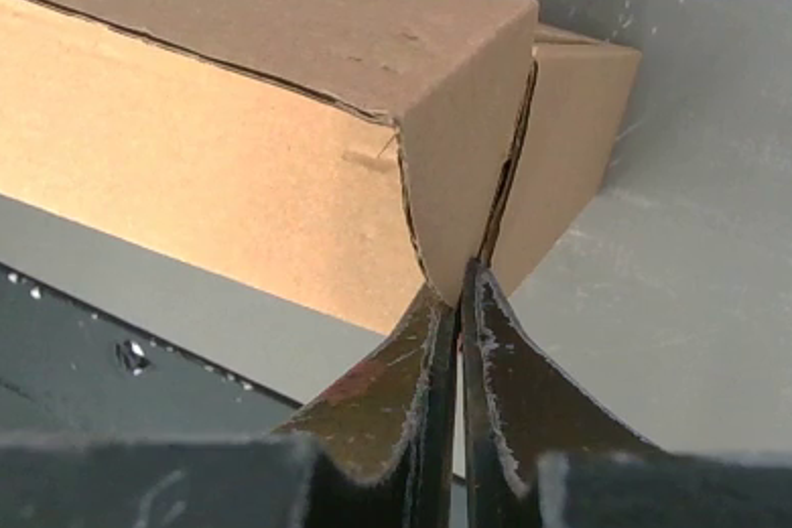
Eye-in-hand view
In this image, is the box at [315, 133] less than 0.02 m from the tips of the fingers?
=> no
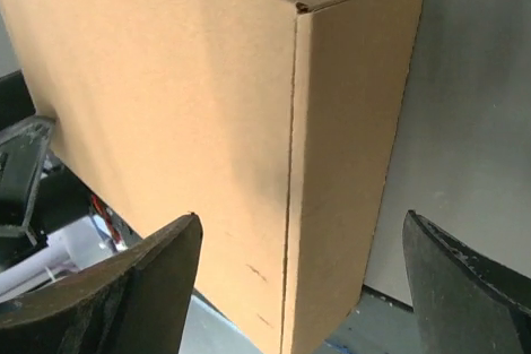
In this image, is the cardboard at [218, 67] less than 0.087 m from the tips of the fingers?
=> yes
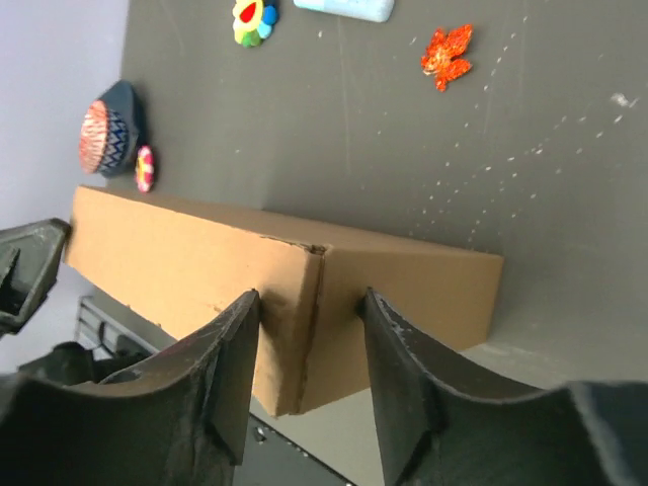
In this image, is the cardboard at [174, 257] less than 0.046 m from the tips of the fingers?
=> no
